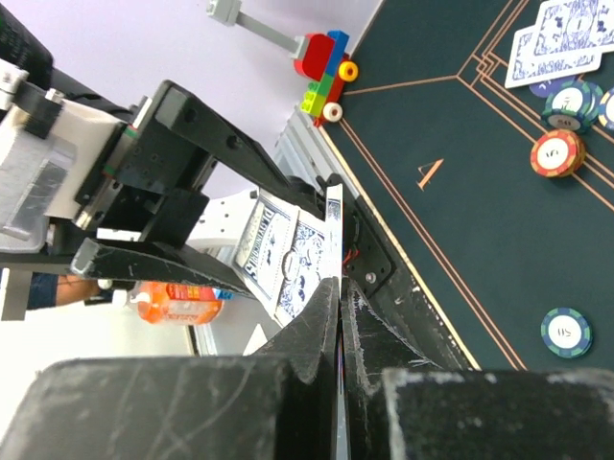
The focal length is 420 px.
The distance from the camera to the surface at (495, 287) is 39.6 cm.
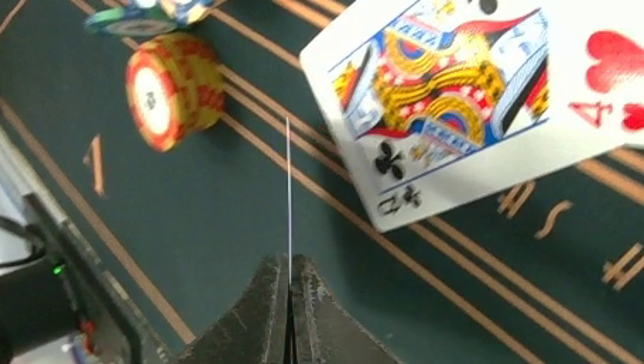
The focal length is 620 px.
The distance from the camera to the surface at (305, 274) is 12.6 cm.
